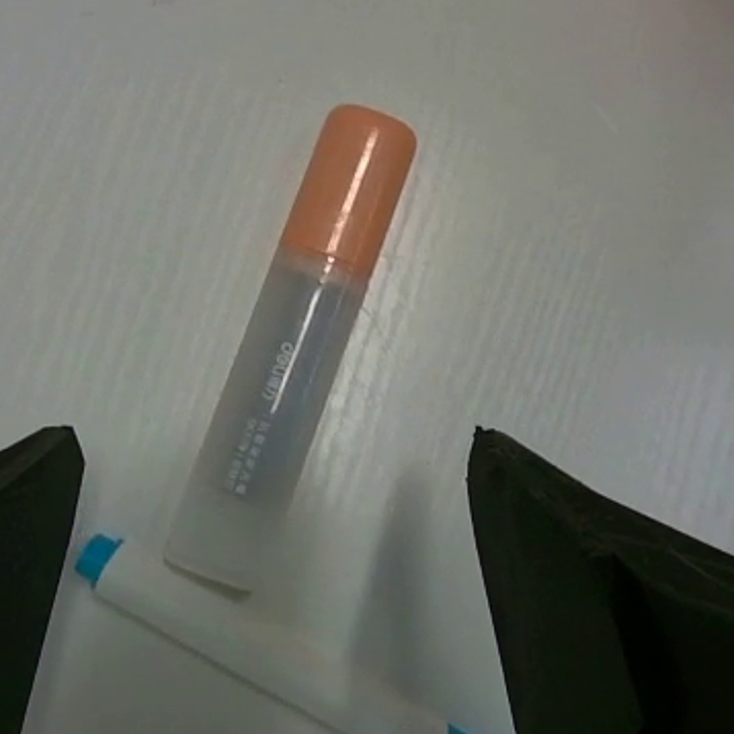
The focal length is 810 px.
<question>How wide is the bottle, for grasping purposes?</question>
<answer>2.4 cm.</answer>
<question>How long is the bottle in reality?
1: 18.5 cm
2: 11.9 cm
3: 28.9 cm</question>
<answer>2</answer>
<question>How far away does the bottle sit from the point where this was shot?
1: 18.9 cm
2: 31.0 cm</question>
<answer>1</answer>
